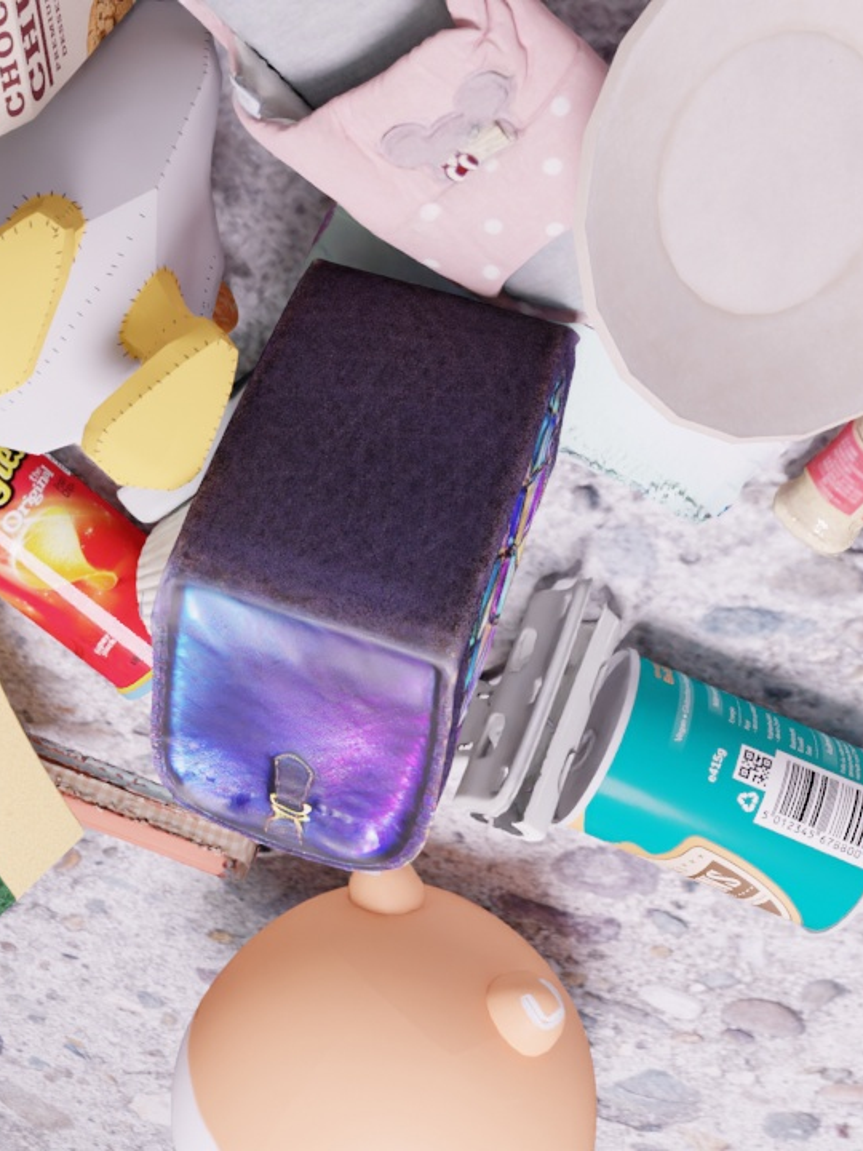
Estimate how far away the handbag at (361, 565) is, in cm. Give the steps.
Edges: (434, 291), (252, 839)
Physical size ≈ 25.1 cm
Size in pixels = √((434 - 252)² + (839 - 291)²) = 577 px
Focal length ≈ 1470 px
Distance = focal length × physical size / size in pixels = 1470 × 25.1 / 577 = 63.9 cm
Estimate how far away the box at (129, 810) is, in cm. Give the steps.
Edges: (44, 768), (258, 851)
Physical size ≈ 15.5 cm
Size in pixels = √((258 - 44)² + (851 - 768)²) = 230 px
Distance = focal length × physical size / size in pixels = 1470 × 15.5 / 230 = 99.1 cm
